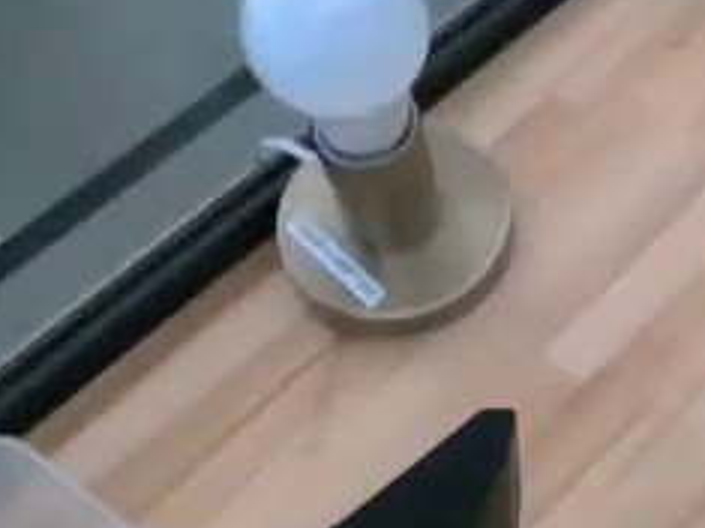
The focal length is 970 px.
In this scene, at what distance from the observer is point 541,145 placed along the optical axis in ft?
1.450

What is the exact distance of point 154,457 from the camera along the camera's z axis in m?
0.399

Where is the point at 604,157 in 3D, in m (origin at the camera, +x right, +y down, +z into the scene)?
(0.114, -0.048, 0.428)

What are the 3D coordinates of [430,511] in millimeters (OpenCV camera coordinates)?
(6, 20, 79)

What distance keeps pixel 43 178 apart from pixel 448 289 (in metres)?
1.502

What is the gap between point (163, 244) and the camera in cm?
43.7

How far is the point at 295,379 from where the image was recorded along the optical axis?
15.83 inches

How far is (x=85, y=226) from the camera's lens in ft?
5.546

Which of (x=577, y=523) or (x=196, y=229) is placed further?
(x=196, y=229)

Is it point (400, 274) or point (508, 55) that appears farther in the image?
point (508, 55)

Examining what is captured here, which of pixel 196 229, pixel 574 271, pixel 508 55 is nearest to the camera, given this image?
pixel 574 271

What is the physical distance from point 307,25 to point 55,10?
189.1cm

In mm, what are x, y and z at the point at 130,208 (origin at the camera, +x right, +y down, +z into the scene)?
(-346, -88, 1692)

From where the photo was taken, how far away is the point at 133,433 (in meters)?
0.409

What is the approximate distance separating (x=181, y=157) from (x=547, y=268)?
1.394m

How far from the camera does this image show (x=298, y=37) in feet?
0.989

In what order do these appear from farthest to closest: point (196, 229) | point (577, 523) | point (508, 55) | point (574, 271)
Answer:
point (508, 55) > point (196, 229) > point (574, 271) > point (577, 523)

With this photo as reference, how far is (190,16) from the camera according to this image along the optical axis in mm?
1958

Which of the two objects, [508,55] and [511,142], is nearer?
[511,142]

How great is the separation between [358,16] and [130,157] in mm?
1504

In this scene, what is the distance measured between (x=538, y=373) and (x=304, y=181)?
0.131 meters

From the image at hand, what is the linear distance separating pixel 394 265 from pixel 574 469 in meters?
0.111

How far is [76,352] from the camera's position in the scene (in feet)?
1.395
